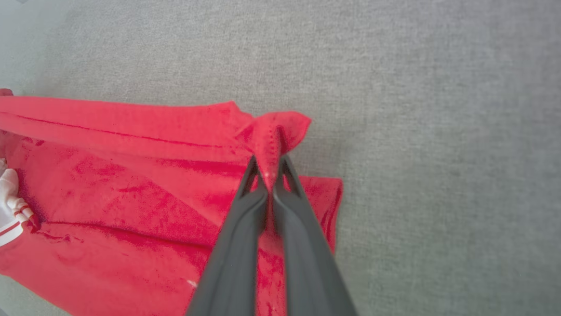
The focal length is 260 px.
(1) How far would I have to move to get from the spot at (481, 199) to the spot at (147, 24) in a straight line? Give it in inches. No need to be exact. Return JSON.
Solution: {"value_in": 12}
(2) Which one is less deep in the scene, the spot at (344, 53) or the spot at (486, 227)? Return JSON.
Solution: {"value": "spot at (486, 227)"}
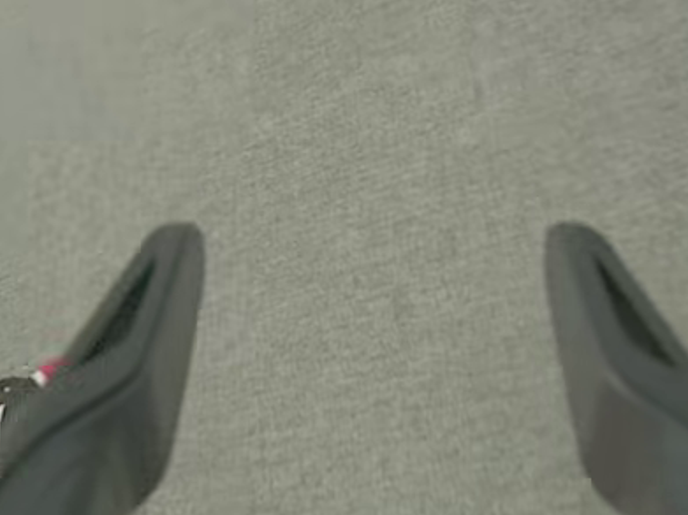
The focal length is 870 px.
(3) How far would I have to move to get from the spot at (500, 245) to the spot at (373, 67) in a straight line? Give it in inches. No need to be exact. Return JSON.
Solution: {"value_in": 3}
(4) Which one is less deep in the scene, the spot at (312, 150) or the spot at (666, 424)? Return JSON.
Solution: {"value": "spot at (666, 424)"}
